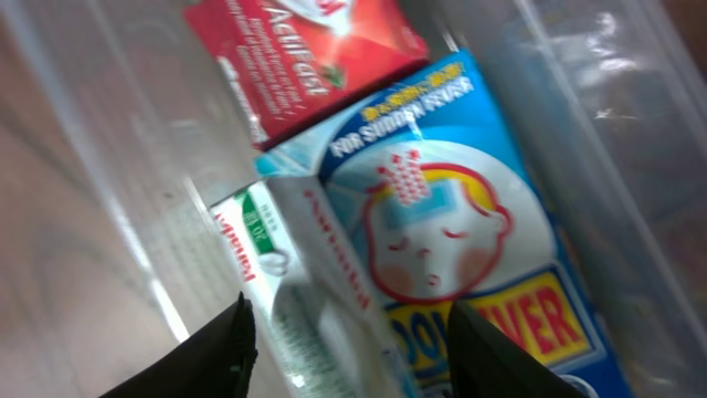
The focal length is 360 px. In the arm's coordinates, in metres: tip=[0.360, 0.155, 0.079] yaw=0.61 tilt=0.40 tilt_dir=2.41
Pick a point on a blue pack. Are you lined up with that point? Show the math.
Blue pack: at (411, 156)
Going straight down, the gripper lands at: (363, 275)
Offset right in the image ≈ 0.019 m
Offset up in the image ≈ 0.049 m
Image right, in the arm's axes = (cos(yaw), sin(yaw)) = (cos(0.61), sin(0.61)) = (0.820, 0.573)
Image up, in the arm's axes = (-sin(yaw), cos(yaw)) = (-0.573, 0.820)
Move = offset right × image right + offset up × image up = 0.019 × (0.820, 0.573) + 0.049 × (-0.573, 0.820) = (-0.012, 0.051) m
Target = tip + move = (0.360, 0.155) + (-0.012, 0.051) = (0.348, 0.206) m
Distance to move = √((-0.012)² + 0.051²) = 0.052 m
Lined up (within 0.02 m)? 0.052 ≥ 0.02, so no
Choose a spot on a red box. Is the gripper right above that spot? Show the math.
Red box: at (307, 53)
Going straight down, the gripper lands at: (363, 275)
Offset right in the image ≈ -0.021 m
Offset up in the image ≈ 0.088 m
Image right, in the arm's axes = (cos(yaw), sin(yaw)) = (cos(0.61), sin(0.61)) = (0.820, 0.573)
Image up, in the arm's axes = (-sin(yaw), cos(yaw)) = (-0.573, 0.820)
Move = offset right × image right + offset up × image up = -0.021 × (0.820, 0.573) + 0.088 × (-0.573, 0.820) = (-0.068, 0.060) m
Target = tip + move = (0.360, 0.155) + (-0.068, 0.060) = (0.292, 0.215) m
Distance to move = √((-0.068)² + 0.060²) = 0.091 m
Lined up (within 0.02 m)? 0.091 ≥ 0.02, so no
